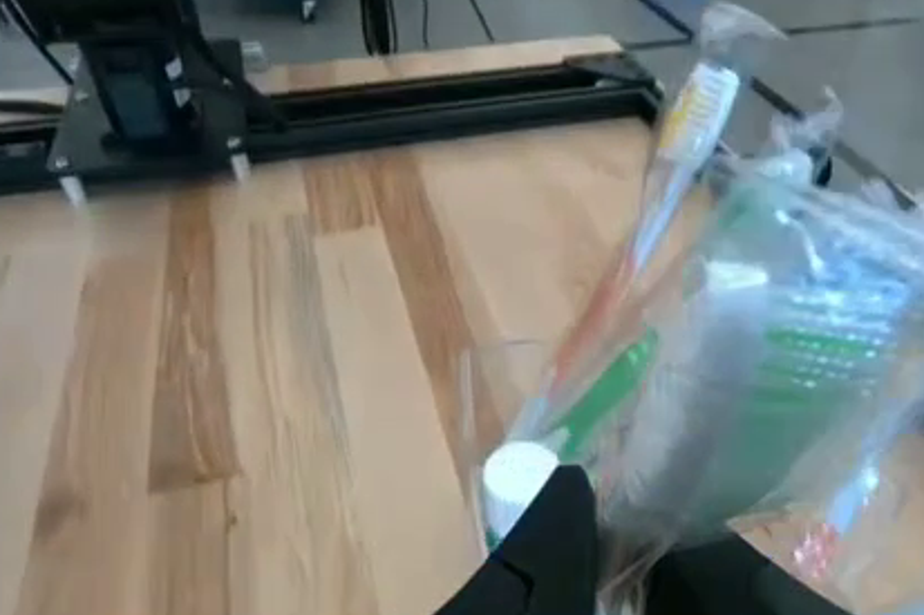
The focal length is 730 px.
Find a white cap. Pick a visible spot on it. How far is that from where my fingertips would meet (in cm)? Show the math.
Where the fingertips would meet: pixel (609, 497), depth ~ 10.9 cm
White cap: pixel (522, 464), depth ~ 20.9 cm
Ahead = object depth - fingertip depth = 20.9 - 10.9 = 10.0 cm
Right of the fingertips ~ -1.5 cm
Down from the fingertips ~ 0.7 cm
Distance = sqrt(ahead**2 + right**2 + down**2) = sqrt(10.0**2 + (-1.5)**2 + 0.7**2) = 10.1 cm
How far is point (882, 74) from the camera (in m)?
2.903
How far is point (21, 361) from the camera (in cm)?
36.9
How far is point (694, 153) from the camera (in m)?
0.230
